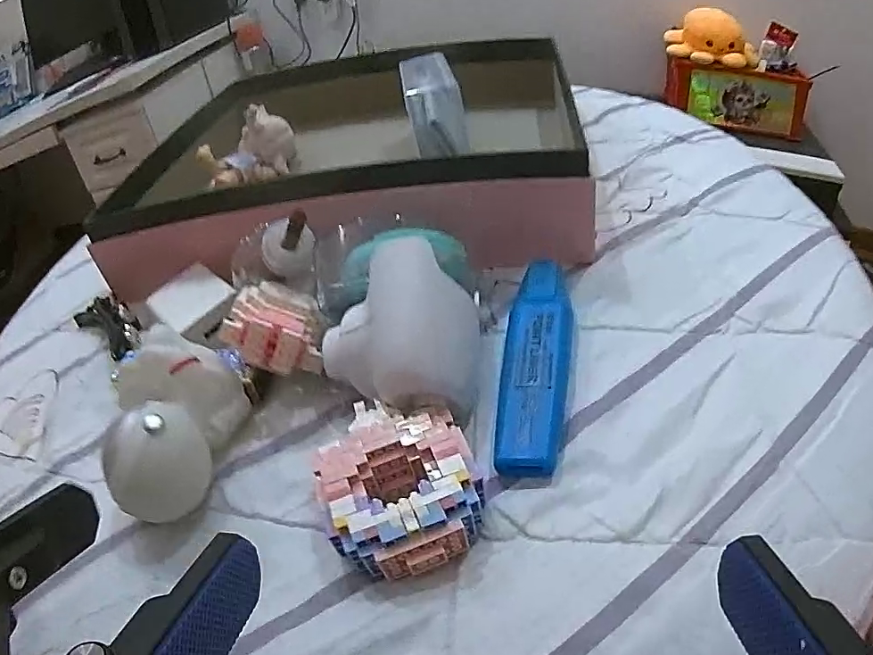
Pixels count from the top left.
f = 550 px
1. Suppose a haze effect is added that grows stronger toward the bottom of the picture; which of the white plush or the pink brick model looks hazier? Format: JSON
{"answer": "the pink brick model"}
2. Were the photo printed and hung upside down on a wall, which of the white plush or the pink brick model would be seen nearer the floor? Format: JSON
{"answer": "the white plush"}
